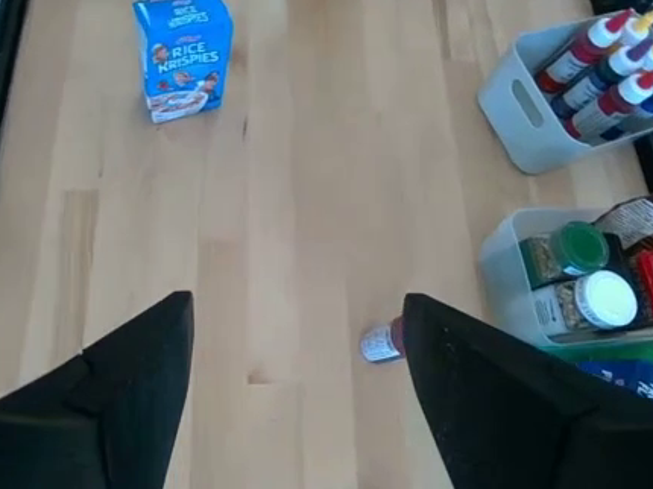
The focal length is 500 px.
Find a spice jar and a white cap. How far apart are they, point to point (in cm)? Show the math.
Spice jar: pixel (565, 254), depth ≈ 40.5 cm
White cap: pixel (605, 299), depth ≈ 38.9 cm
Difference across the image ≈ 4.1 cm
Depth difference = 40.5 - 38.9 = 1.6 cm
Straight-line distance = √(difference across the image² + depth difference²) = √(4.1² + 1.6²) = 4.4 cm
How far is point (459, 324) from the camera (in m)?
0.087
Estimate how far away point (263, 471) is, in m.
0.406
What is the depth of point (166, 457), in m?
0.085
